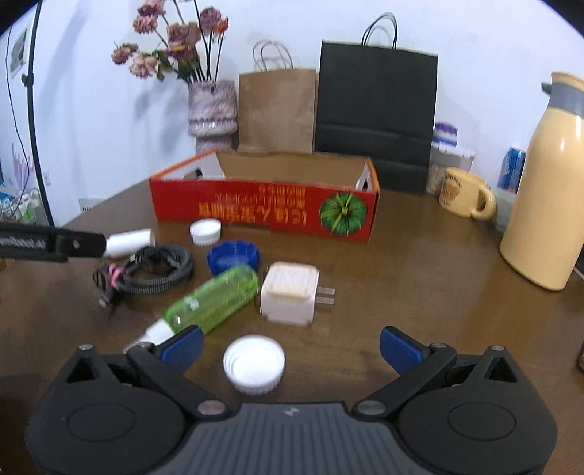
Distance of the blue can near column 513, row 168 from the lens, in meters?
I'd estimate 0.477 m.
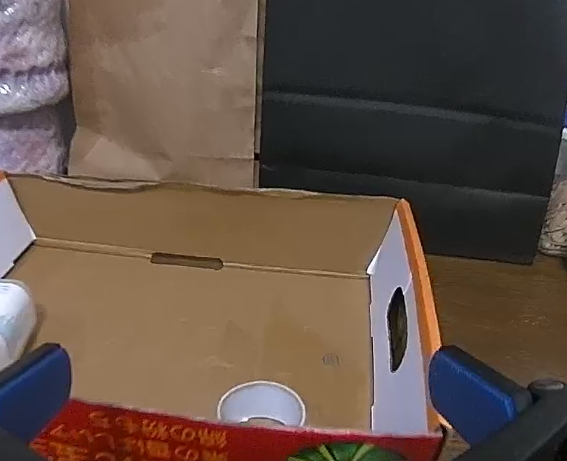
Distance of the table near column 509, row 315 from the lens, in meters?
I'd estimate 0.388 m.
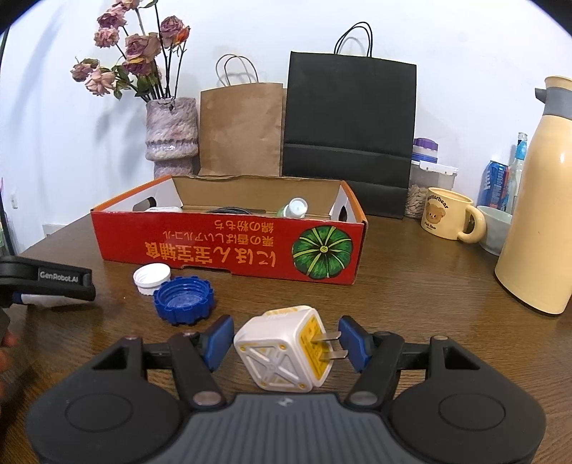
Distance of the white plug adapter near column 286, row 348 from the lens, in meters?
I'd estimate 0.111 m.
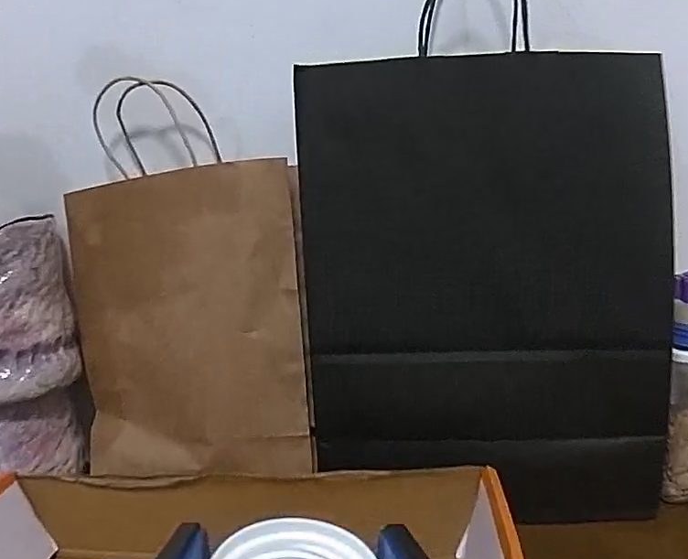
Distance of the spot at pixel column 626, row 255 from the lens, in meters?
I'd estimate 0.417 m.
